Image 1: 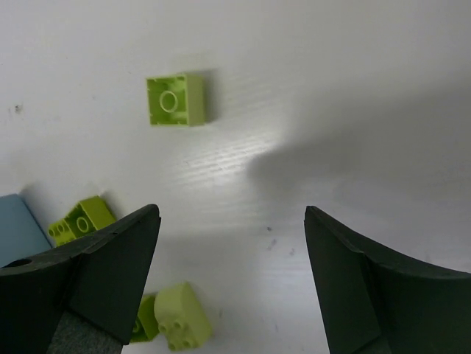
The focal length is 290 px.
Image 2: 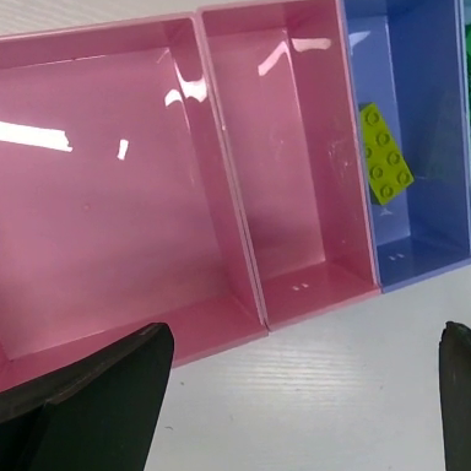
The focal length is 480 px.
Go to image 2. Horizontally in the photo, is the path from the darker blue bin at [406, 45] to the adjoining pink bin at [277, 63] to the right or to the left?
Left.
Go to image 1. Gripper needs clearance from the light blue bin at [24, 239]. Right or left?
Right.
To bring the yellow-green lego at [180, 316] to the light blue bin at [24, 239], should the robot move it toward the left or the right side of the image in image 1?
Left.
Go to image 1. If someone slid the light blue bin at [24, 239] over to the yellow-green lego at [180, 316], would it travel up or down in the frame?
Down.
